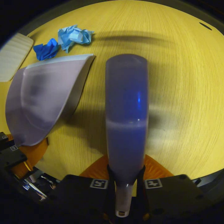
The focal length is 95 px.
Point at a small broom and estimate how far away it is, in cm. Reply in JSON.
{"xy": [126, 115], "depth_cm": 7.8}
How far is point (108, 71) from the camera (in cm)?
7.6
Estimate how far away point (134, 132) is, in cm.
8.1
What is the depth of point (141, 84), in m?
0.074
